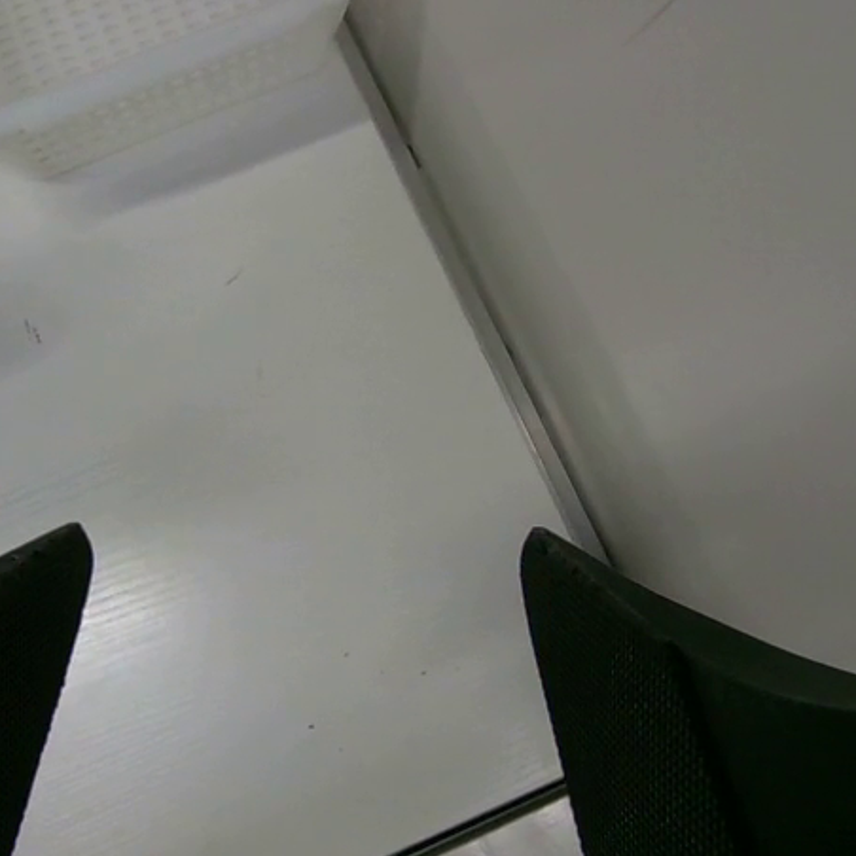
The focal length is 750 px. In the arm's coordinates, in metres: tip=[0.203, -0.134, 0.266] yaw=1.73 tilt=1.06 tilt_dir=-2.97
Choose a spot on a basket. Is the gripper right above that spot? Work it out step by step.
Basket: at (57, 95)
Spot straight below the gripper: (335, 570)
Error right in the image ≈ -0.125 m
Error up in the image ≈ 0.210 m
Image right, in the arm's axes = (cos(yaw), sin(yaw)) = (cos(1.73), sin(1.73)) = (-0.159, 0.987)
Image up, in the arm's axes = (-sin(yaw), cos(yaw)) = (-0.987, -0.159)
Move = error right × image right + error up × image up = -0.125 × (-0.159, 0.987) + 0.210 × (-0.987, -0.159) = (-0.187, -0.157) m
Goal = tip + move = (0.203, -0.134) + (-0.187, -0.157) = (0.016, -0.291) m
Length of the move = √((-0.187)² + (-0.157)²) = 0.244 m
Lined up (within 0.02 m)? 0.244 ≥ 0.02, so no
